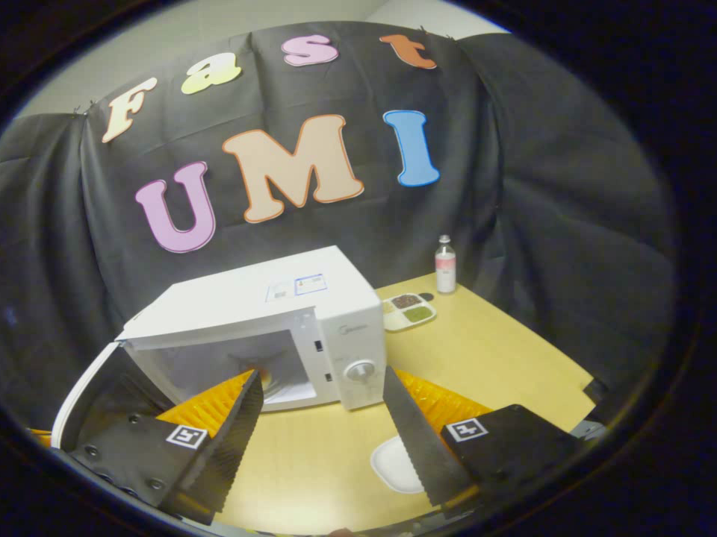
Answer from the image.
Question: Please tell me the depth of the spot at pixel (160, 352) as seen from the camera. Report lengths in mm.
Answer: 303 millimetres.

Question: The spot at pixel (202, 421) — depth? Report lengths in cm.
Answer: 6.6 centimetres.

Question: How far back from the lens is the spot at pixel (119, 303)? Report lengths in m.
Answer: 0.584 metres.

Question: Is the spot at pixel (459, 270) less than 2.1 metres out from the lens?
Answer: Yep.

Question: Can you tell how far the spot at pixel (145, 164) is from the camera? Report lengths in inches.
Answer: 18.4 inches.

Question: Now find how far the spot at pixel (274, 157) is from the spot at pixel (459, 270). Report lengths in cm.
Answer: 78.9 centimetres.

